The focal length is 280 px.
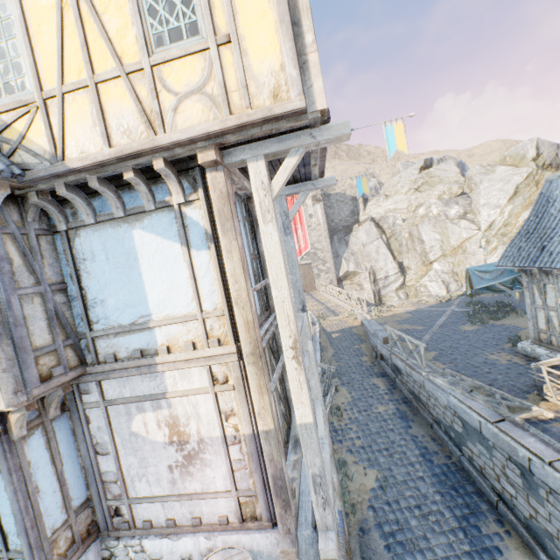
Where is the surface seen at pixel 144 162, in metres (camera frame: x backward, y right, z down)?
(-3.81, -1.84, -1.60)

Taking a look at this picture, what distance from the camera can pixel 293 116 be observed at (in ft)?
11.4

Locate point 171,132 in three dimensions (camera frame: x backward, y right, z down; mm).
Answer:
(-3549, -1370, -1869)

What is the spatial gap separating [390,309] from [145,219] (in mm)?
19975

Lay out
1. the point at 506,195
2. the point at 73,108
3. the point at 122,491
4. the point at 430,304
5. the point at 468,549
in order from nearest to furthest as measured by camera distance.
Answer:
the point at 73,108 < the point at 122,491 < the point at 468,549 < the point at 430,304 < the point at 506,195

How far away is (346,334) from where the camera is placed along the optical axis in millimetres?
18516

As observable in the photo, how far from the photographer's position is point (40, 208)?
4312 mm

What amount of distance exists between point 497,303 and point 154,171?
19948mm

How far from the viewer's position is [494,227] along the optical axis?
92.3 ft

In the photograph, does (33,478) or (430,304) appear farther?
(430,304)

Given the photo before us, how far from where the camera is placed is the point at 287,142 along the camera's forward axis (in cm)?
383

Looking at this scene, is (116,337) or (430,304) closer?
(116,337)

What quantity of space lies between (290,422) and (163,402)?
377 cm

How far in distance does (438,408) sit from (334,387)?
3630mm

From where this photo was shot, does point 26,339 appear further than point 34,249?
No

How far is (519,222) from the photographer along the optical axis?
26.7 meters

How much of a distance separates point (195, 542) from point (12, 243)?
547 cm

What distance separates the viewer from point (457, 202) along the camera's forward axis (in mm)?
32219

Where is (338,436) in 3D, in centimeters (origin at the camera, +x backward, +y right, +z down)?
(-1076, 224, 600)

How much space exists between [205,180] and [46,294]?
299 cm

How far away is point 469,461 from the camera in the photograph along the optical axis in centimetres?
855

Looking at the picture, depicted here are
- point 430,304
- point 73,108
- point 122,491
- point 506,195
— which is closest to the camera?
point 73,108

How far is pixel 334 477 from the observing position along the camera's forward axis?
7086 mm
